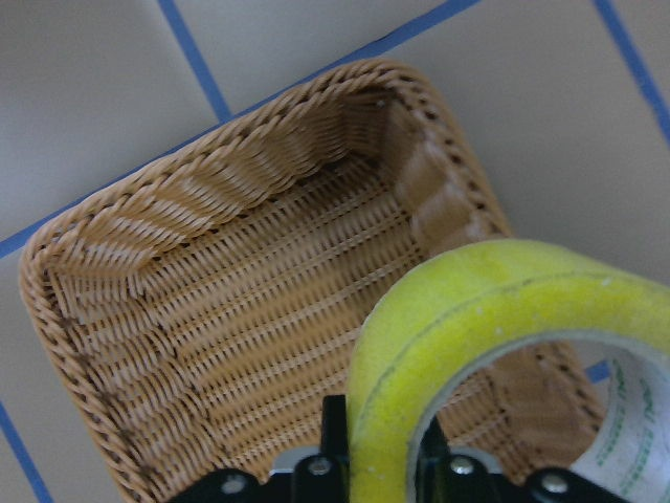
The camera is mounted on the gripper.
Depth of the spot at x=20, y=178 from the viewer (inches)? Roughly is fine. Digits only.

14

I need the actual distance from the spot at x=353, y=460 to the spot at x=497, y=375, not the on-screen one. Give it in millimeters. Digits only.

205

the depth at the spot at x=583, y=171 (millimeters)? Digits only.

318

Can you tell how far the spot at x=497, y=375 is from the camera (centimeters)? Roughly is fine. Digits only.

30

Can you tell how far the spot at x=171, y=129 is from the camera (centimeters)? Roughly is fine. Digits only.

34

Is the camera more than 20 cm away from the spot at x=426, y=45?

Yes

